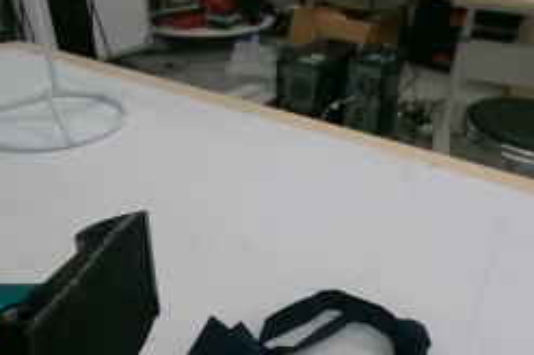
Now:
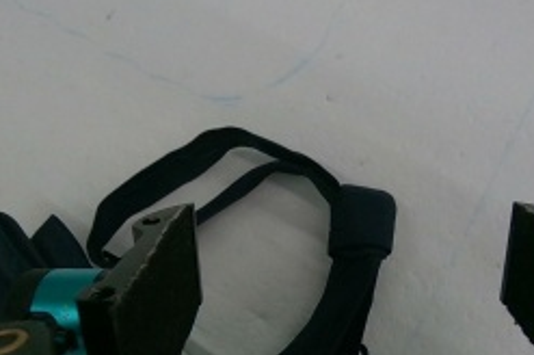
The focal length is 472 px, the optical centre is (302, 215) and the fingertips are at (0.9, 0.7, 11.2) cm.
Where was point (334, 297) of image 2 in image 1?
out of view
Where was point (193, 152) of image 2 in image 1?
[311, 303]
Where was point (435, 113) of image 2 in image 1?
[434, 298]
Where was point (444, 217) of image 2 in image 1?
[451, 344]
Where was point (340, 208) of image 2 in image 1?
[399, 328]
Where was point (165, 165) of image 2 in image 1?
[298, 307]
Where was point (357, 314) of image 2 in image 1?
out of view
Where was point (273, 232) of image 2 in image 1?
[356, 352]
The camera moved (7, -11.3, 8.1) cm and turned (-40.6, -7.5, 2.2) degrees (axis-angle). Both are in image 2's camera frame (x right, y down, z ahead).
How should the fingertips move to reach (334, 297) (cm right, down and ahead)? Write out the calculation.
Match in image 1: out of view, so can't triangulate
Depth ≈ 12.8 cm
Right of the camera = (x - centre x) × depth / focal length = (334 - 302) × 12.8 / 472 = 0.9 cm
Down from the camera = (y - centre y) × depth / focal length = (297 - 215) × 12.8 / 472 = 2.2 cm
Offset = (right, down, depth) - fingertips = (0.9, 2.2, 12.8) - (0.9, 0.7, 11.2) = (0.0, 1.5, 1.6) cm
Between the fingers? no
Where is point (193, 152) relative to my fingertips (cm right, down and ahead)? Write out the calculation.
Match in image 1: (311, 303)
Lens distortion: small
Corrected for the turn = (311, 303) rotated by (40.6, 7.5, -2.2) degrees = (378, -62)
Disparity in y = -62 - 152 = -214 px
Pixels from centre = -62 - 215 = -277 px
Depth = (focal length × move down - pixels from centre × move ahead) / disparity = (472 × (-11.3) - (-277) × 8.1) / (-214) = (-5333.6 - (-2243.7)) / (-214) = -3089.9 / (-214) = 14.4 cm
Right of the camera = (x - centre x) × depth / focal length = (193 - 302) × 14.4 / 472 = -3.3 cm
Down from the camera = (y - centre y) × depth / focal length = (152 - 215) × 14.4 / 472 = -1.9 cm
Offset = (right, down, depth) - fingertips = (-3.3, -1.9, 14.4) - (0.9, 0.7, 11.2) = (-4.2, -2.6, 3.2) cm
Between the fingers? no
